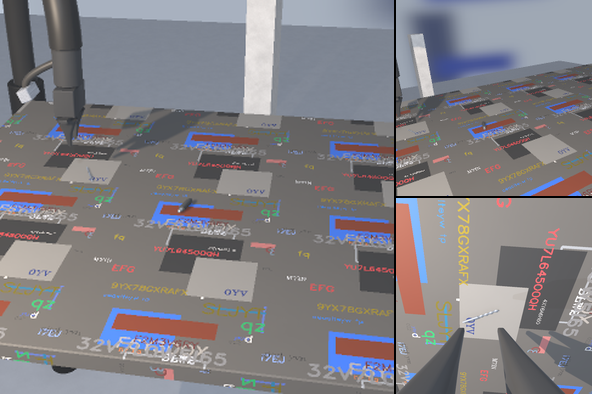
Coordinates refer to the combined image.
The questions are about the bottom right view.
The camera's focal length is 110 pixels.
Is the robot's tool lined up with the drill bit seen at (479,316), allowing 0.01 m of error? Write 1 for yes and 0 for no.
0
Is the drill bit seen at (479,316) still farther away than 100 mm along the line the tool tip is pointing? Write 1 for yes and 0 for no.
0
